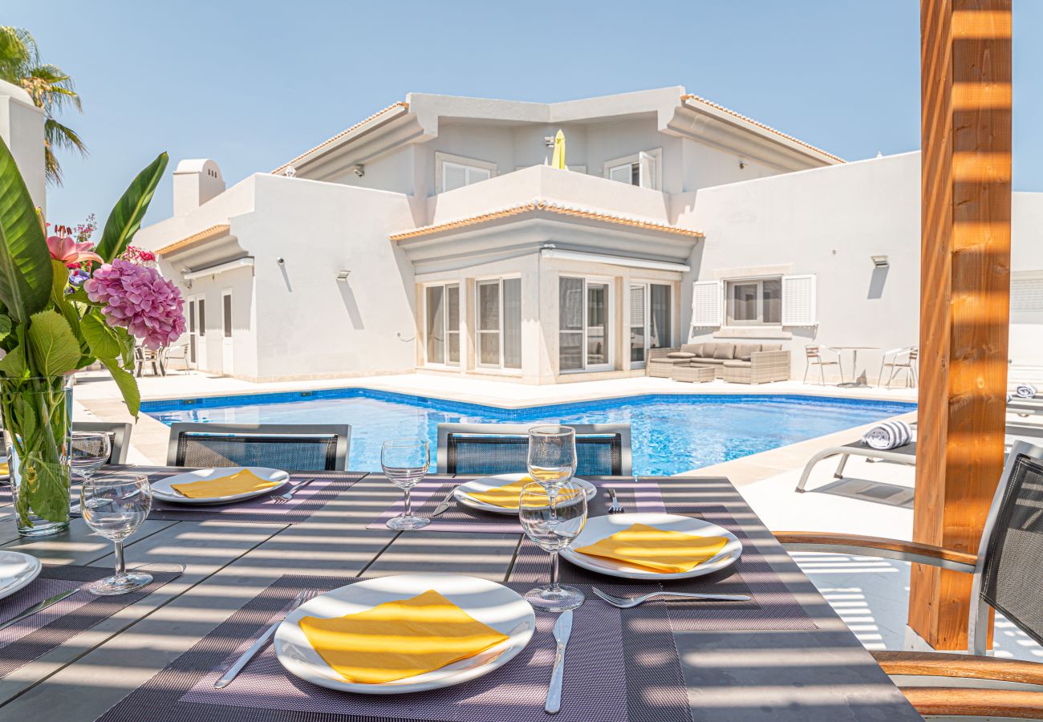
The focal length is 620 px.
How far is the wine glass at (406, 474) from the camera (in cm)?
150.7
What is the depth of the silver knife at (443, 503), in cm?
159.9
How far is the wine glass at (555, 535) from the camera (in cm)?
105.9
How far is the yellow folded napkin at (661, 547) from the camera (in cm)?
123.3
